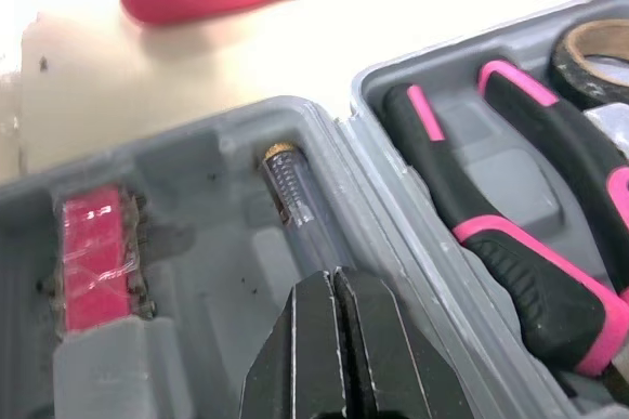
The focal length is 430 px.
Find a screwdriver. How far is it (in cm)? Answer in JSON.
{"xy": [576, 322], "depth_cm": 8.8}
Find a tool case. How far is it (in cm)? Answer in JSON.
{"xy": [220, 267], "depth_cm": 11.8}
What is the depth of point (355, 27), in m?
0.176
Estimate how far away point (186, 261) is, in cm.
12.0
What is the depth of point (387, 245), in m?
0.104
